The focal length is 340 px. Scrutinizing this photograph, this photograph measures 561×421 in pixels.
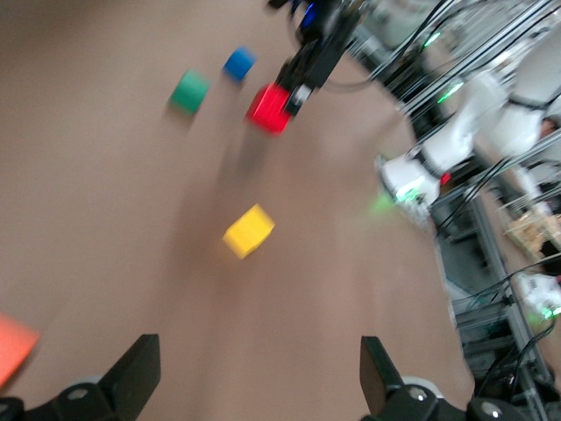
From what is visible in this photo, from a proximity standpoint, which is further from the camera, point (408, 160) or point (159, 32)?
point (408, 160)

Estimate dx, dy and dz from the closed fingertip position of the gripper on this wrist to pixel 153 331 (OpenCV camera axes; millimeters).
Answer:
(-151, 85, 258)

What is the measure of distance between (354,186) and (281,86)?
501 mm

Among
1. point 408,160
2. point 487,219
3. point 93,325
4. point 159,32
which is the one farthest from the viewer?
point 487,219

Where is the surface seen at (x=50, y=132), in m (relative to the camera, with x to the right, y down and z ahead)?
(-0.319, -0.112, 0.461)

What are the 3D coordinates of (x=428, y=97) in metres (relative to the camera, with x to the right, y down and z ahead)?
(0.689, -0.554, 1.605)

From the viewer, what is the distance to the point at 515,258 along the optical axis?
1.63 metres

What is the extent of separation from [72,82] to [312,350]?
1.893 feet

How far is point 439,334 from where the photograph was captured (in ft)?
2.79

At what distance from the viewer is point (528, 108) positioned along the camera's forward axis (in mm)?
756

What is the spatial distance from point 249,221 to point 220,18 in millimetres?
668

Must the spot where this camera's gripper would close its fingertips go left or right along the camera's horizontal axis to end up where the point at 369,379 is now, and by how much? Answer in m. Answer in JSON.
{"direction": "right", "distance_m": 0.044}

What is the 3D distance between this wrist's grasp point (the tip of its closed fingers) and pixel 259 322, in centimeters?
38.0

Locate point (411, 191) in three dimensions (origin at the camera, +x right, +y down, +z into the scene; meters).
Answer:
(0.394, -0.070, 1.041)

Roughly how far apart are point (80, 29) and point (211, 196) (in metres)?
0.37

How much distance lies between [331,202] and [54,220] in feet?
1.89

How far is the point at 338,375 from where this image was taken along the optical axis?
577 millimetres

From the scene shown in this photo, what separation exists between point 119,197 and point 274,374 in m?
0.34

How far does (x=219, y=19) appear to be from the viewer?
3.032ft

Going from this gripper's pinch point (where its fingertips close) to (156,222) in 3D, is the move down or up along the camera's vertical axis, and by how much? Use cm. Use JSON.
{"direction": "up", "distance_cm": 5.0}

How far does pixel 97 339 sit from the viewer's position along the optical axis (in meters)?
0.38

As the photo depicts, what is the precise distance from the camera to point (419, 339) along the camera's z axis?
0.78 meters

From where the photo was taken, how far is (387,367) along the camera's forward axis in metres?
0.12

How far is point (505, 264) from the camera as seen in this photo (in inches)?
58.70

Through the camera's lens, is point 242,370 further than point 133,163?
No

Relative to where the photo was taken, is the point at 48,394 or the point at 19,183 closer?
the point at 48,394

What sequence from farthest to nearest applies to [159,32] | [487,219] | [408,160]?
[487,219] → [408,160] → [159,32]
